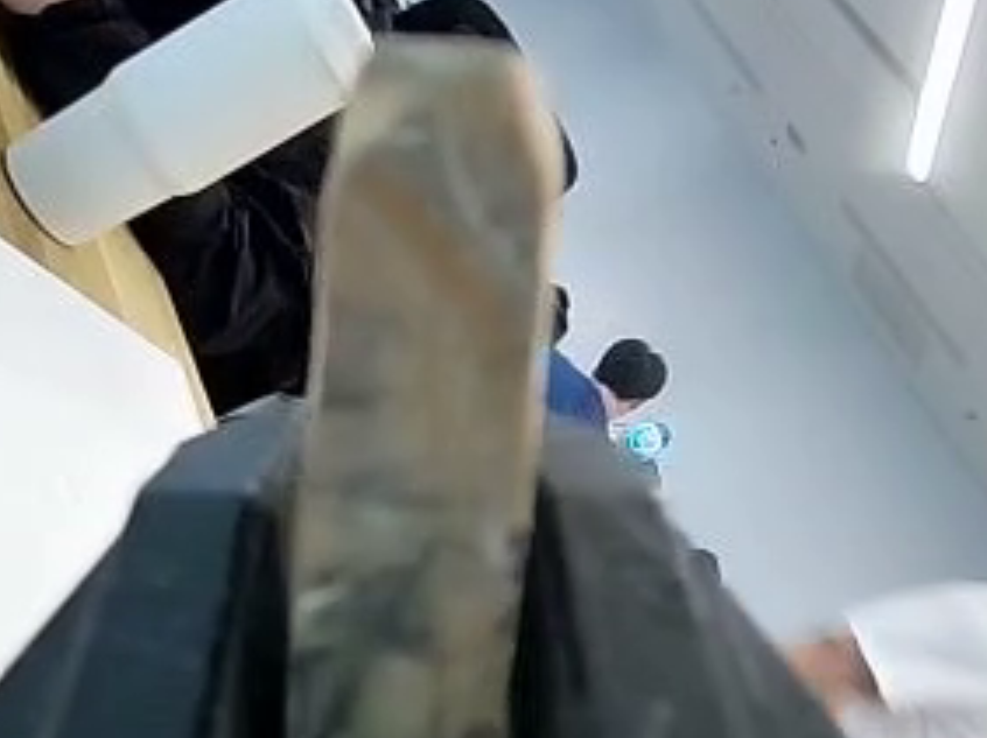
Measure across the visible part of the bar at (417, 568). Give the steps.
True size ≈ 1.4 cm
Endpoints: (288, 555), (521, 579)
Size in the image = √((521 − 288)² + (579 − 555)²) = 234 px
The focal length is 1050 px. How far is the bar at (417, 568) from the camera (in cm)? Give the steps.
Distance from the camera = focal length × true size / size in the image = 1050 × 1.4 / 234 = 6.3 cm
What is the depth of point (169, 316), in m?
0.76
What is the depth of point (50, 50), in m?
0.70
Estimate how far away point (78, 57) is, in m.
0.70
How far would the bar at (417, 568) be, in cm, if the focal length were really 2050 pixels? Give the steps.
Distance from the camera = focal length × true size / size in the image = 2050 × 1.4 / 234 = 12.3 cm
